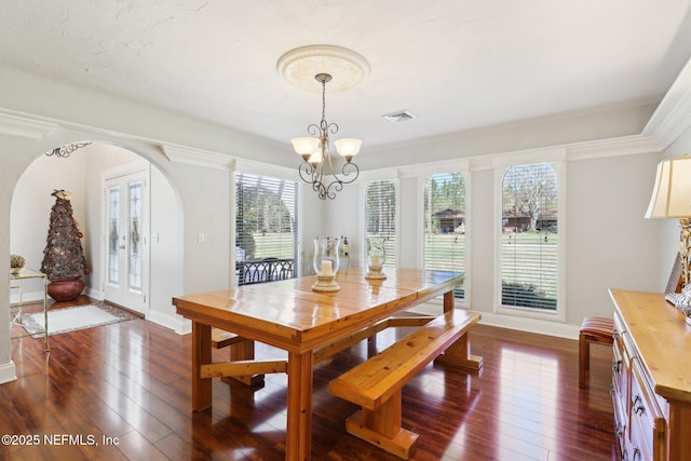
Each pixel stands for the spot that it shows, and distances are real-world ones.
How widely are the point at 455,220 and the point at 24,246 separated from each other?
718 cm

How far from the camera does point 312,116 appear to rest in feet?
12.5

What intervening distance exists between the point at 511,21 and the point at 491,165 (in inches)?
96.6

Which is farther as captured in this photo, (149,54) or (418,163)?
(418,163)

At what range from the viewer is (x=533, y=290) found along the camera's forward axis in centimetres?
406

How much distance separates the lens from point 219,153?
425 cm

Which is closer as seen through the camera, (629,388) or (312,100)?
(629,388)

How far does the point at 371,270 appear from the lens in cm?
305

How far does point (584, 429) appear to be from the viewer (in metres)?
2.10

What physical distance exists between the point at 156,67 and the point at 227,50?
28.6 inches

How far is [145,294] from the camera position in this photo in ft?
15.4

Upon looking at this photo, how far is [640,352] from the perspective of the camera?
1.25 m

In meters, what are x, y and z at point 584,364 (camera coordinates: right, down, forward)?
(1.92, 1.07, 2.64)

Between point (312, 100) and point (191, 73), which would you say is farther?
point (312, 100)

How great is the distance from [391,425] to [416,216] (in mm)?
3408

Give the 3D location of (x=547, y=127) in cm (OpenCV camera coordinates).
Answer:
(241, -122, 393)

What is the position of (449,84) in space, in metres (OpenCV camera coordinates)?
(0.94, -1.31, 2.97)

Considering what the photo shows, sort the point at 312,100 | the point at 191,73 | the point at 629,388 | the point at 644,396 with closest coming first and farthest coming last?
the point at 644,396 → the point at 629,388 → the point at 191,73 → the point at 312,100

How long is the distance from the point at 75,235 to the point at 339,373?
5.71 metres

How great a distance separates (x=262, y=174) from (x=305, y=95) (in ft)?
6.34

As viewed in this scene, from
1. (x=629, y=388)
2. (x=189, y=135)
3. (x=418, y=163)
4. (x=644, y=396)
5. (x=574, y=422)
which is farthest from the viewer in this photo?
(x=418, y=163)

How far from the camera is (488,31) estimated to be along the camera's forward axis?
7.13ft

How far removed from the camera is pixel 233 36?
2232 mm
